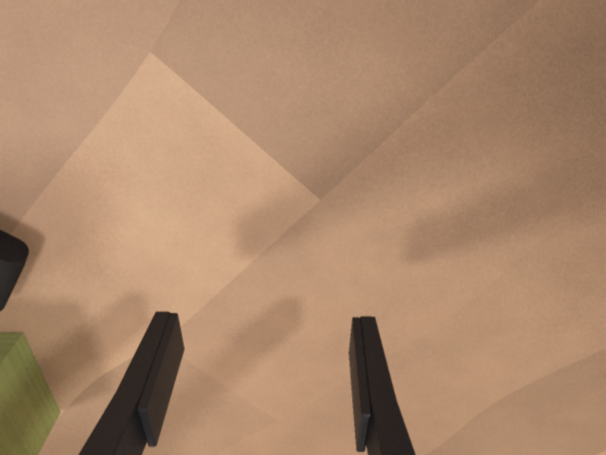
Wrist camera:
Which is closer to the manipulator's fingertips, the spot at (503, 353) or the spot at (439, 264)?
The spot at (439, 264) — that one's closer.

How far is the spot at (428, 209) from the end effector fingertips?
That's about 5.7 cm.

